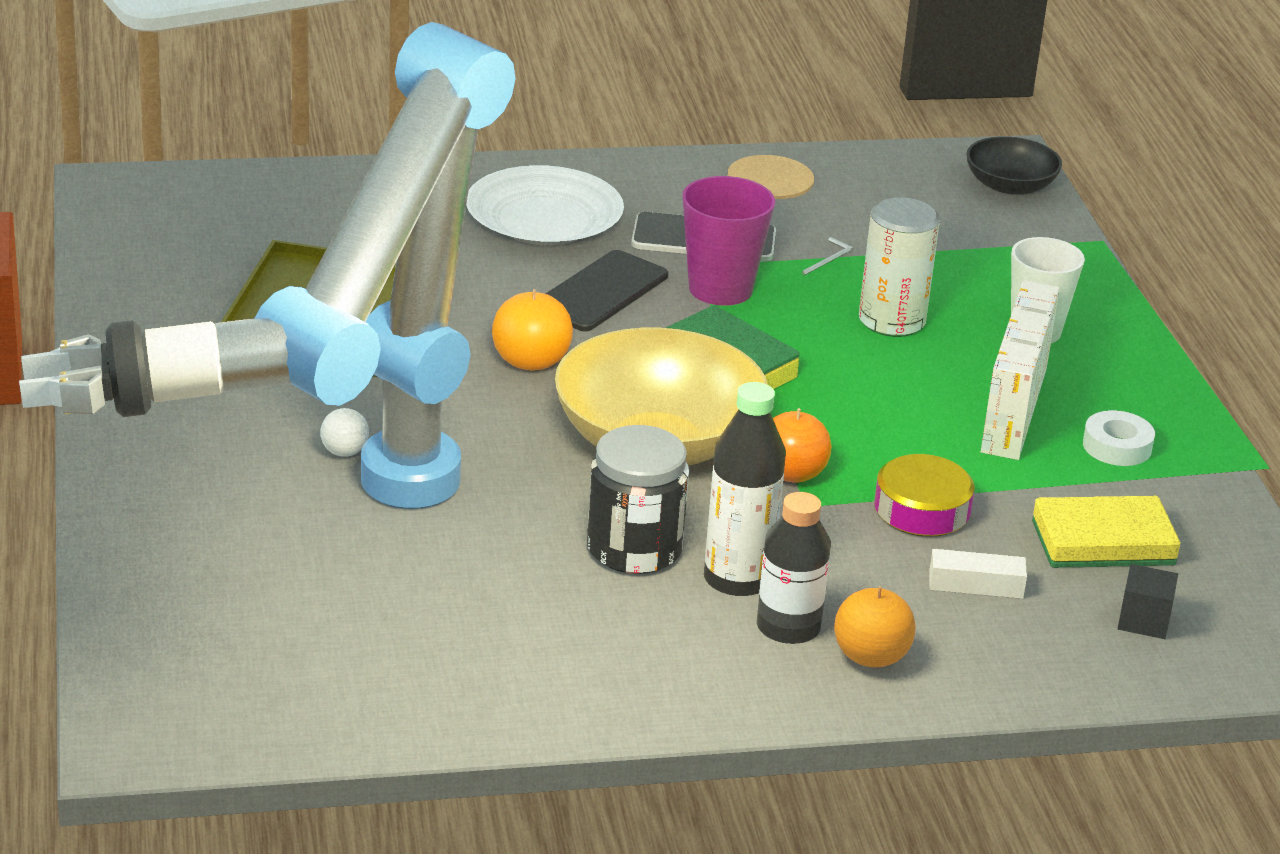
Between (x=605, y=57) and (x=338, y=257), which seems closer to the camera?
(x=338, y=257)

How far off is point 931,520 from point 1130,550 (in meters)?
0.172

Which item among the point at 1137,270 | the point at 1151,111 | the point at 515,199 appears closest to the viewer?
the point at 515,199

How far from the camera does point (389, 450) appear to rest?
7.813 ft

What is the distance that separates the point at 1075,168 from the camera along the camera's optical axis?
4.574 metres

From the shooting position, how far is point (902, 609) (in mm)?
2217

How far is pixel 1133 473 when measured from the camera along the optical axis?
8.214ft

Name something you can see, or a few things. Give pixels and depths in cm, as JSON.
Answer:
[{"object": "hex key", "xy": [830, 258], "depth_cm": 279.3}, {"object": "sponge", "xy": [1105, 531], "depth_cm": 238.0}]

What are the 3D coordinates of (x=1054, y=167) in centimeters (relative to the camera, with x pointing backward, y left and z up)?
(-295.4, -44.3, 27.7)

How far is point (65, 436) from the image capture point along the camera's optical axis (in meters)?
2.450

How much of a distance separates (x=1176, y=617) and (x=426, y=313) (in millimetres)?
679

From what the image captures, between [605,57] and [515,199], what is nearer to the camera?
[515,199]

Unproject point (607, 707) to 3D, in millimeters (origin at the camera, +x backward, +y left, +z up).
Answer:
(-2178, 26, -221)

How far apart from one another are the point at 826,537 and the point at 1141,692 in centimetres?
28.4

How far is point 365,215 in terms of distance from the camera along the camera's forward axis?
82.73 inches

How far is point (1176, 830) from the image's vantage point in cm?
319.4

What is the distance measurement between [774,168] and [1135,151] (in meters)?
1.834

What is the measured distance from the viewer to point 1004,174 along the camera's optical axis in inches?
116.94
